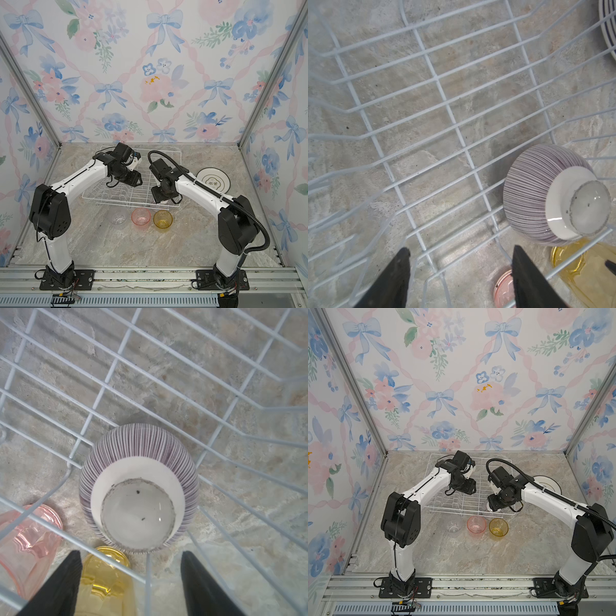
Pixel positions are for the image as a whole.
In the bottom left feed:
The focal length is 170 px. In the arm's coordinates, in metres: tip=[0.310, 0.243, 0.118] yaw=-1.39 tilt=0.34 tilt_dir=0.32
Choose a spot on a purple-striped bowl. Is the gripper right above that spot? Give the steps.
Purple-striped bowl: pixel (137, 484)
Spot straight below the gripper: (130, 539)
Error right in the image ~ 0.005 m
Error up in the image ~ 0.036 m
Image right, in the arm's axes = (cos(yaw), sin(yaw)) = (cos(-1.39), sin(-1.39)) = (0.180, -0.984)
Image up, in the arm's axes = (-sin(yaw), cos(yaw)) = (0.984, 0.180)
Move = error right * image right + error up * image up = 0.005 * (0.180, -0.984) + 0.036 * (0.984, 0.180) = (0.036, 0.002) m
Goal = tip + move = (0.310, 0.243) + (0.036, 0.002) = (0.346, 0.245) m
Distance to move = sqrt(0.036**2 + 0.002**2) = 0.036 m
Lined up (within 0.02 m)? 0.036 >= 0.02, so no
